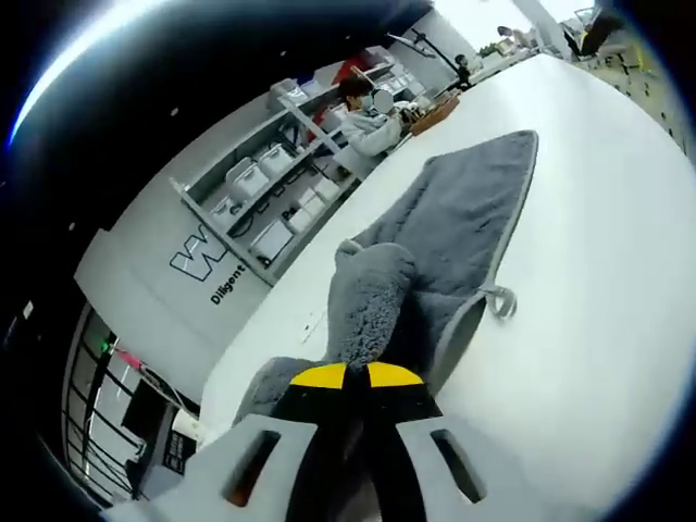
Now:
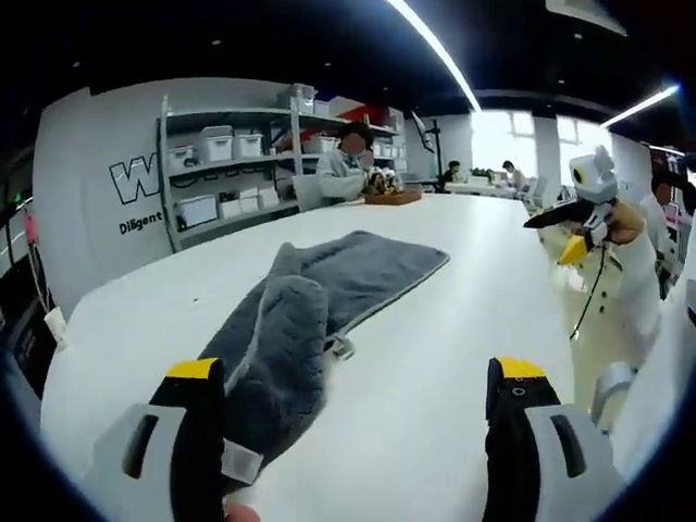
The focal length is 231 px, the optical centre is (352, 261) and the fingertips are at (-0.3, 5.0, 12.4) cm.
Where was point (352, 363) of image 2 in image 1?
[524, 314]
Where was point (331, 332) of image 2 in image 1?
[474, 288]
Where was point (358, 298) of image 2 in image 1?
[483, 227]
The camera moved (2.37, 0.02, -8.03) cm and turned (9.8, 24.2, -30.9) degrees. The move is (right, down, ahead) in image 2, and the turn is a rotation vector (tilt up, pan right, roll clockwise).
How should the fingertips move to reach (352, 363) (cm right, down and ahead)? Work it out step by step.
In image 1: (524, 314)
Lens distortion: too large to triangulate
Depth ≈ 23.3 cm
Right of the camera ≈ 0.1 cm
Down from the camera ≈ 11.1 cm
From the fingertips = (right, down, depth) − fingertips = (0.1, 11.1, 23.3) − (-0.3, 5.0, 12.4) = (0.4, 6.1, 10.9) cm
Is that point where the fingertips would close? no
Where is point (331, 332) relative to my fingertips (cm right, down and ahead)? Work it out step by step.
In image 1: (474, 288)
Lens distortion: too large to triangulate
Depth ≈ 28.0 cm
Right of the camera ≈ -2.7 cm
Down from the camera ≈ 8.9 cm
From the fingertips = (right, down, depth) − fingertips = (-2.7, 8.9, 28.0) − (-0.3, 5.0, 12.4) = (-2.4, 3.9, 15.6) cm
Is that point where the fingertips would close? no
